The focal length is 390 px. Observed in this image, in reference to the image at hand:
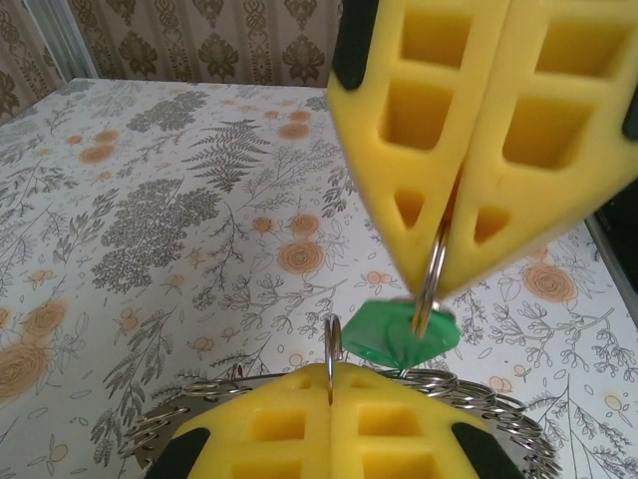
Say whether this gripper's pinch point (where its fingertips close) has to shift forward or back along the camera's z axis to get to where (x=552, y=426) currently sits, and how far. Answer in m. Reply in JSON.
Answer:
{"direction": "forward", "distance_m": 0.137}

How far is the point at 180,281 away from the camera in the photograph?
0.318m

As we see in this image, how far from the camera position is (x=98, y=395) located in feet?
0.822

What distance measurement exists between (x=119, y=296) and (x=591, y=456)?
337mm

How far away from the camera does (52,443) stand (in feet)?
0.754

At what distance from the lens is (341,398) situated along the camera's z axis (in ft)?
0.238

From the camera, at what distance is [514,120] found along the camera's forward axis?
0.202 feet

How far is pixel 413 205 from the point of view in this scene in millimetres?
66

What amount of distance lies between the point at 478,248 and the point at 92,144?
1.761 ft

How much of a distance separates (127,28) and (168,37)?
70 mm

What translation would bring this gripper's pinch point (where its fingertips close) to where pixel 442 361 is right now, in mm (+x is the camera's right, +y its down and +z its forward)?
(80, 48, 169)

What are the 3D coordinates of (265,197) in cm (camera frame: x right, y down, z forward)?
(-5.8, -4.4, 39.6)

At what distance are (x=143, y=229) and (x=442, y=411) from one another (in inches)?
14.01

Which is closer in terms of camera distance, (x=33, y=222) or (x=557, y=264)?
(x=557, y=264)

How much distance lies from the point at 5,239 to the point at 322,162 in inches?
12.56

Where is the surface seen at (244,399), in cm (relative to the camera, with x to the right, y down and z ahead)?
(-1.5, 3.0, 7.3)

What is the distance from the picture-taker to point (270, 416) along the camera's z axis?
0.236 feet

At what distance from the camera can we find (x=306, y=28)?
57.9 centimetres

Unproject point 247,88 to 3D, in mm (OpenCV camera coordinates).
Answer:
(-113, -230, 587)

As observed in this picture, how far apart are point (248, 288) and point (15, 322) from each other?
0.581 ft

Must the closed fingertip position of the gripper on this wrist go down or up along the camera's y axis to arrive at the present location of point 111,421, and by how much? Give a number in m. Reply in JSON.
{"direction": "down", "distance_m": 0.078}

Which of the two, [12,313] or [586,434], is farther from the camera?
[12,313]

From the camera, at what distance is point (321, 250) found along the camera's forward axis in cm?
34.0

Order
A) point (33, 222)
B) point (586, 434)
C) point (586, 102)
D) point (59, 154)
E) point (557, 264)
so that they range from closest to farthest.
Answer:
point (586, 102)
point (586, 434)
point (557, 264)
point (33, 222)
point (59, 154)

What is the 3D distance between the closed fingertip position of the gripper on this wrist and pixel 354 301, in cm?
20.8

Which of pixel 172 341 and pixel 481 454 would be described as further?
pixel 172 341

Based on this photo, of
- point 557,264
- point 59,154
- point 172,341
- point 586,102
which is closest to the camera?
point 586,102
